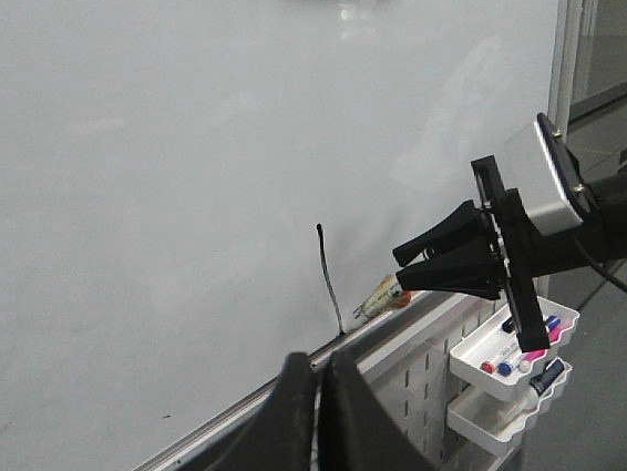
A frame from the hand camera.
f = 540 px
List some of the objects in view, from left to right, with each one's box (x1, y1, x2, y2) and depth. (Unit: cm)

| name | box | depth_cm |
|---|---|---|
| white plastic tray | [446, 360, 573, 457] | 69.5 |
| white plastic tray | [450, 297, 579, 401] | 70.6 |

